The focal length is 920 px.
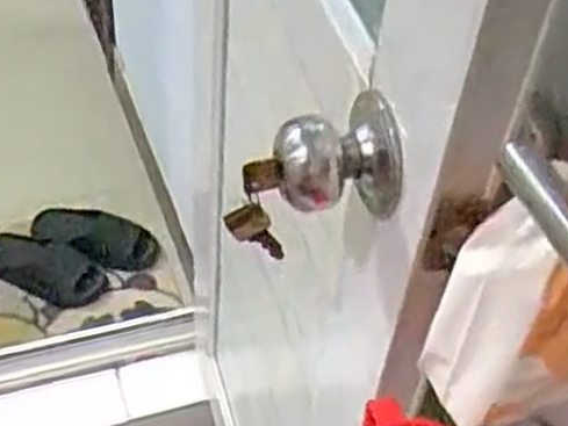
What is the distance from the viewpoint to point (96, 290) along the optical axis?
67.36 inches

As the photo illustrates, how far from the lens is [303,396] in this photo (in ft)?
4.450

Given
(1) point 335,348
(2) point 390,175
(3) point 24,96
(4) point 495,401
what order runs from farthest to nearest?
(3) point 24,96
(1) point 335,348
(2) point 390,175
(4) point 495,401

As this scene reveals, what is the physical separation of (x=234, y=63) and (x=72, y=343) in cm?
49.3

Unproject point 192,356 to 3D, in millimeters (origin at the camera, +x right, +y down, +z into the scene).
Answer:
(-141, 222, 1403)

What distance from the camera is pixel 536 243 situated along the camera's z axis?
17.48 inches

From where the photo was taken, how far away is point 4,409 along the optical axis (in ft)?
4.379

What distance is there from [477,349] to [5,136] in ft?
4.354

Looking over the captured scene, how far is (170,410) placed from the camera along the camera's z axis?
1371 mm

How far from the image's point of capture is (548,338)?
46.9cm

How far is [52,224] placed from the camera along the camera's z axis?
1725 millimetres

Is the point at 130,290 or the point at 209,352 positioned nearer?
the point at 209,352

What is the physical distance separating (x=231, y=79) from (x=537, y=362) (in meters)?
1.022

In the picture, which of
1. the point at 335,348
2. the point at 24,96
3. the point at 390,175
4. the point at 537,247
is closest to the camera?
the point at 537,247

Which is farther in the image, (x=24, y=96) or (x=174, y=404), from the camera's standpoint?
(x=24, y=96)

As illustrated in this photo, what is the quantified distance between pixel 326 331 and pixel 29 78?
69.6 centimetres

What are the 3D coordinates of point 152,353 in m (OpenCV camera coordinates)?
(-0.202, 0.217, 1.405)

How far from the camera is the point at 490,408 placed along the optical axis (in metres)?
0.494

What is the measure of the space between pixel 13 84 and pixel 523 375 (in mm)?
1296

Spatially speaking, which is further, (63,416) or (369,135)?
(63,416)

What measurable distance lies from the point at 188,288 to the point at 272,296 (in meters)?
0.412

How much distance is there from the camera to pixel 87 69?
5.242ft

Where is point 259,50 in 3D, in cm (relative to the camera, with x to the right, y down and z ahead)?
(-3.8, -24.8, 142.7)
